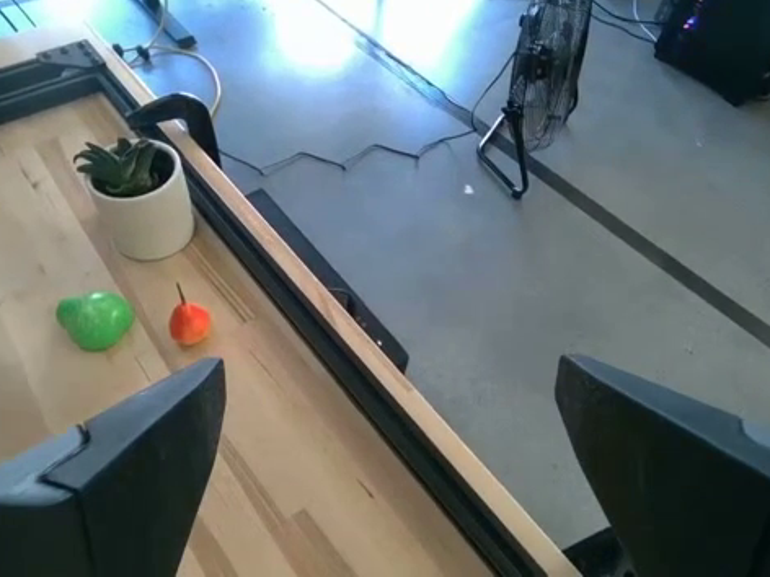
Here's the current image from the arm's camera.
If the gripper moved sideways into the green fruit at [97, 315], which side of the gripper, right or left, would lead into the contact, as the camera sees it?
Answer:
left
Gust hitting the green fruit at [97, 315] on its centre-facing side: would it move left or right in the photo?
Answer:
left
